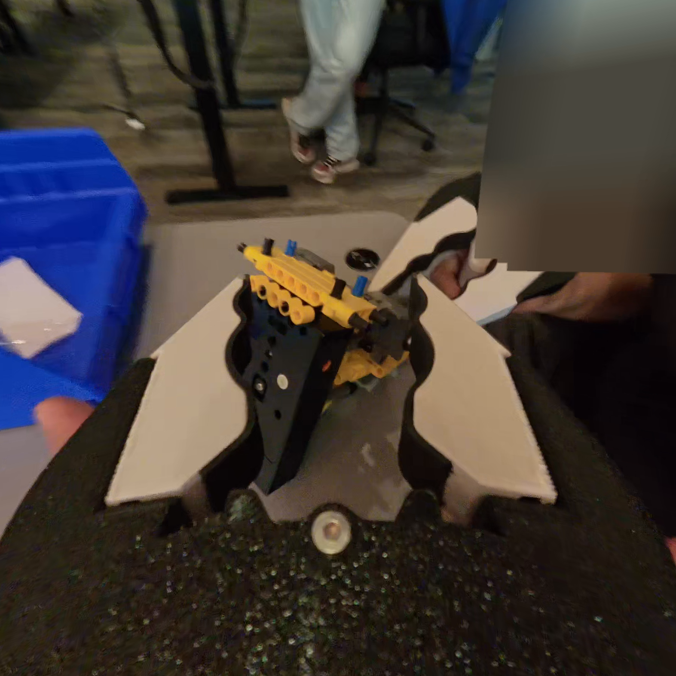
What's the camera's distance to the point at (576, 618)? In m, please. 0.047 m
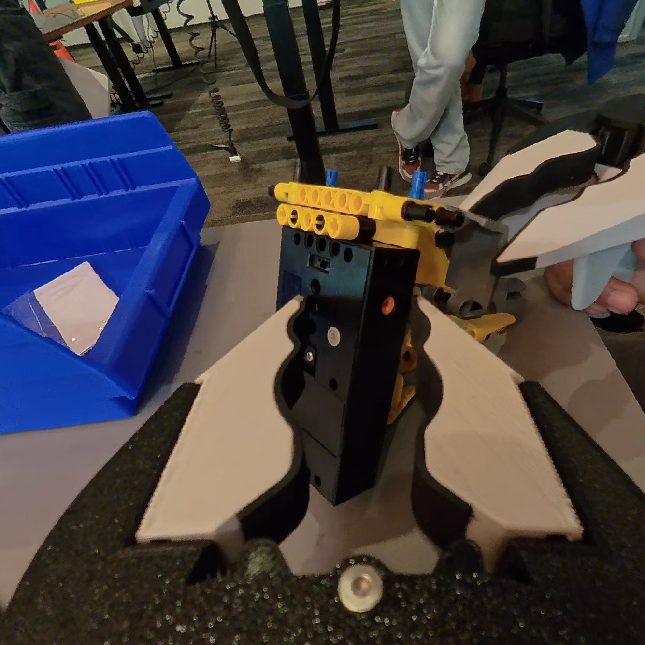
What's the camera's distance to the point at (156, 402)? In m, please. 0.246 m
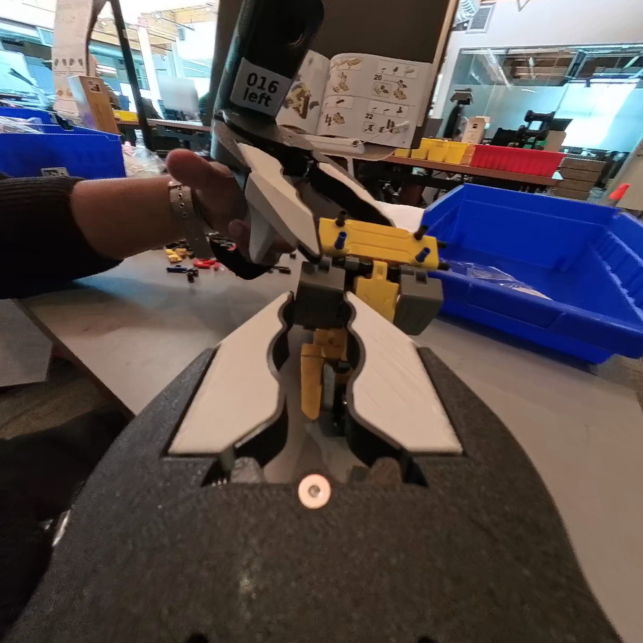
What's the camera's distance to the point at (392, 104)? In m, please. 0.468 m
